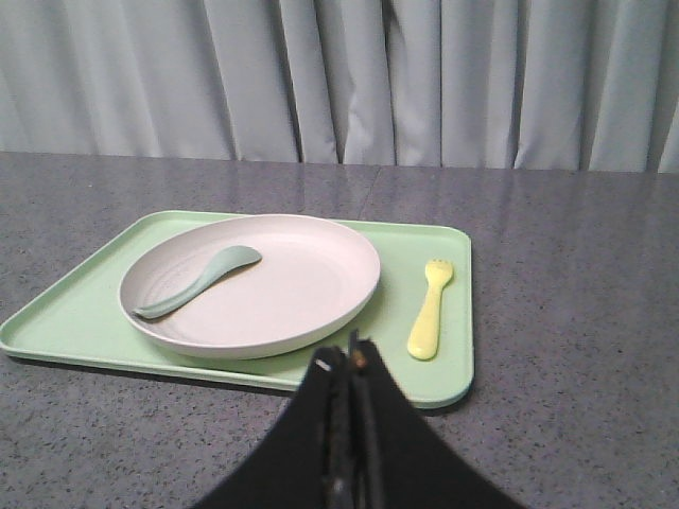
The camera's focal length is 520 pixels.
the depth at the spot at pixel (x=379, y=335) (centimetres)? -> 41.9
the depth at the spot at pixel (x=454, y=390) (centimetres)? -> 34.4
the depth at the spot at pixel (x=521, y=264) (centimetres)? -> 51.3
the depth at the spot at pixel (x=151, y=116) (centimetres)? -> 86.1
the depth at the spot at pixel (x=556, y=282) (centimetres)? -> 48.1
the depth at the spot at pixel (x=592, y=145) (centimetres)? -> 73.0
